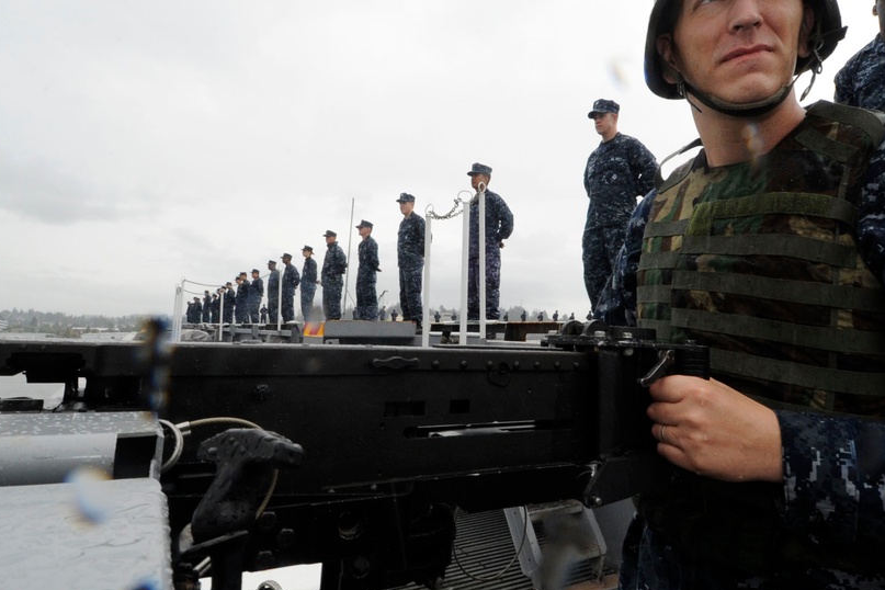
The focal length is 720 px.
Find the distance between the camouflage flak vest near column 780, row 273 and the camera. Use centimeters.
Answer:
97.8 centimeters
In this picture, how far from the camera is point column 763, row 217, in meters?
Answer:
1.015 meters
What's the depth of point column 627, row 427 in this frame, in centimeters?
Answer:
99.3 centimeters
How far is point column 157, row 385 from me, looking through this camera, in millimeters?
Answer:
870 millimeters
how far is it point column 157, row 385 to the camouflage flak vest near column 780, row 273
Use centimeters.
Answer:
81.4 centimeters
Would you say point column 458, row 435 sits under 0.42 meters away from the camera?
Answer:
no
